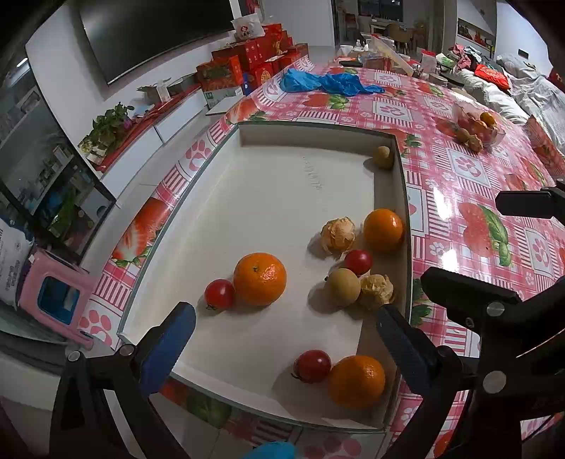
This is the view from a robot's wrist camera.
Q: what depth is the spot at pixel [299, 126] at
Round it. Say it as you would aloud.
A: twenty-five centimetres
Q: what depth is the spot at pixel [211, 232] at
Round it. Say it as you would aloud.
A: twenty-one centimetres
Q: what depth is the spot at pixel [206, 79] at
Round it. Say it as you would aloud.
A: one hundred thirty-nine centimetres
Q: what depth is the spot at pixel [267, 279] at
Round it. Say it as you would aloud.
A: fifteen centimetres
Q: what depth is the spot at pixel [166, 401] at
Round it. Say it as you would aloud.
A: thirteen centimetres
Q: what depth is the spot at pixel [178, 111] at
Round it. Say it as you would aloud.
A: one hundred thirty-four centimetres
Q: What distance is the spot at pixel [195, 301] from the camera at? Round it. Say it as you would aloud.
A: eighteen centimetres
Q: need distance the spot at pixel [166, 401] to the spot at pixel [178, 111]
Round it. Say it as you would aloud.
A: one hundred eighty-three centimetres
